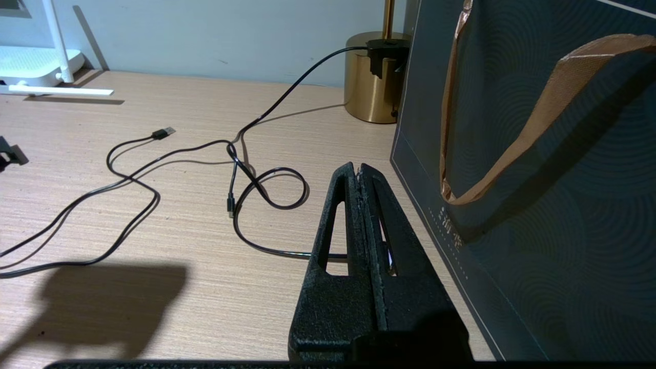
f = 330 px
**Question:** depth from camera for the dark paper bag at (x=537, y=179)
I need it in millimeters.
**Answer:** Estimated at 211 millimeters.

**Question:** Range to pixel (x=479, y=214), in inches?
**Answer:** It's 11.1 inches away.

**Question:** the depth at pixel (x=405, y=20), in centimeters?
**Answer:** I'd estimate 54.2 centimeters.

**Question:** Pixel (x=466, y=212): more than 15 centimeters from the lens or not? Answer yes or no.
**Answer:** yes

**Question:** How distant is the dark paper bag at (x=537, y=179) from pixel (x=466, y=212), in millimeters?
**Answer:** Straight line: 96 millimeters.

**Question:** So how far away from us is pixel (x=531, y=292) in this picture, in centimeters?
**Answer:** The depth is 23.2 centimeters.

